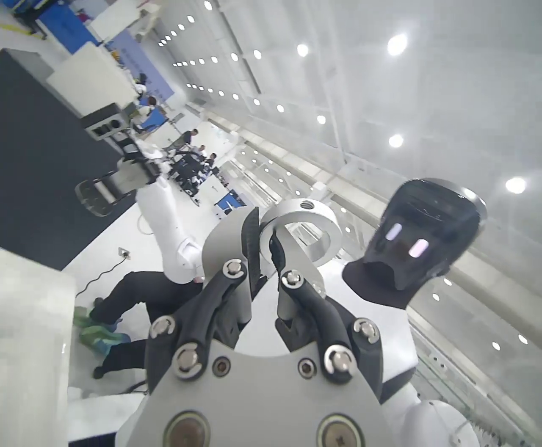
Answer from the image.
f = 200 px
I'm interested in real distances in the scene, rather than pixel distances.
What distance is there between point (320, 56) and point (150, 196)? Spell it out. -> Four hundred seventy-nine centimetres
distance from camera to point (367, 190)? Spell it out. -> Five hundred fifty-nine centimetres
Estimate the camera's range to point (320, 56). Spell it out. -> Three hundred seventy-six centimetres
